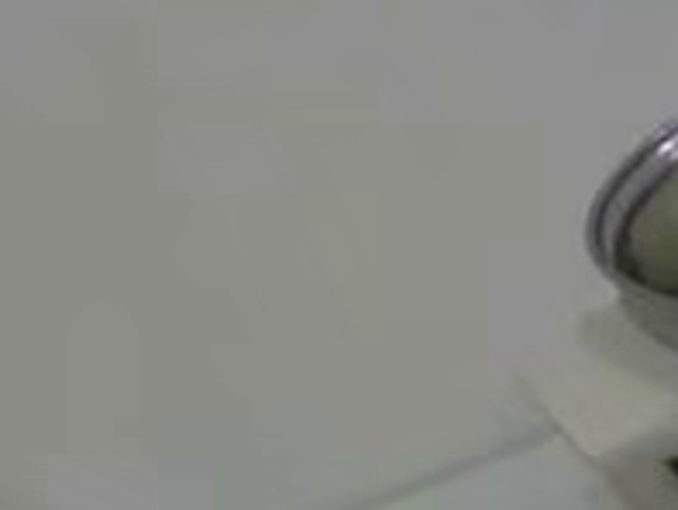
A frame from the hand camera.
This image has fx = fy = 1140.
Question: the camera and the spot at pixel (287,401) more than 1 m apart?
Answer: Nope.

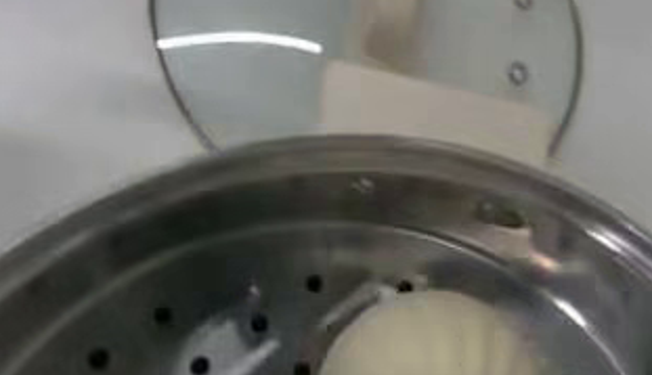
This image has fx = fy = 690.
Question: the camera and the spot at pixel (315,5) more than 0.34 m apart?
Answer: Yep.

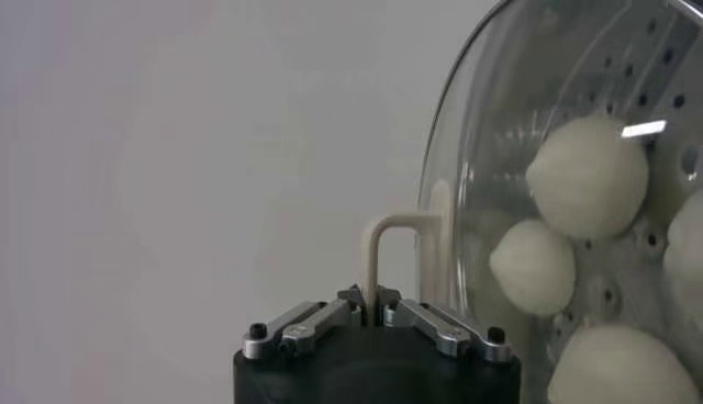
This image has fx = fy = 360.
Question: the camera and the spot at pixel (25,201) more than 1 m apart?
Answer: Nope.

